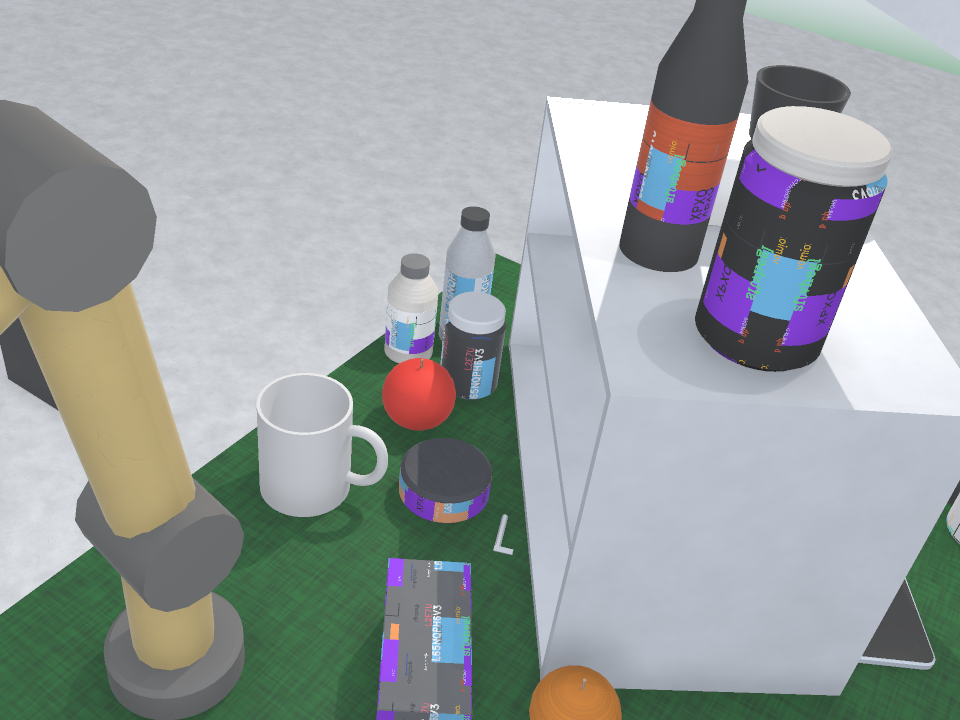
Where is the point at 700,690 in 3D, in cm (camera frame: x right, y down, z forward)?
(17.6, 26.4, 79.8)

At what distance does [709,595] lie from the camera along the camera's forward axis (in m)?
0.72

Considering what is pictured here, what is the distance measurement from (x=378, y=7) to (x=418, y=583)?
4.37 metres

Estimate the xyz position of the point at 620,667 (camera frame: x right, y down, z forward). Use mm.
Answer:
(109, 238, 775)

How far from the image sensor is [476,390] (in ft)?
3.41

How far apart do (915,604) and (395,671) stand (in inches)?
18.98

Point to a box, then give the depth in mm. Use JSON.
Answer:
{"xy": [426, 642], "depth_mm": 721}

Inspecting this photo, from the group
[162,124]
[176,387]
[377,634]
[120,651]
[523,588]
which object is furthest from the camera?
[162,124]

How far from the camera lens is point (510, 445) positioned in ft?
3.29

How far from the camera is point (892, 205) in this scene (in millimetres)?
3627

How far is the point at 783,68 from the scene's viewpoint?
0.85m

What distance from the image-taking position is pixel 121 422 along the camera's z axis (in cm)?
56.4

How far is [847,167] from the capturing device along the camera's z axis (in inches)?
21.71

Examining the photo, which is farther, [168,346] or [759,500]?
[168,346]

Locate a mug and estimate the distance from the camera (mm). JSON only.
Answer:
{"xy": [309, 458], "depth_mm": 857}

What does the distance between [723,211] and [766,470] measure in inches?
9.00

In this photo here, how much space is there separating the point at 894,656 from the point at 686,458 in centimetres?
34.4

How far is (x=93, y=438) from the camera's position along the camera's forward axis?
56.8cm

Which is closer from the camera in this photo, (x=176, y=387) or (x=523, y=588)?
(x=523, y=588)
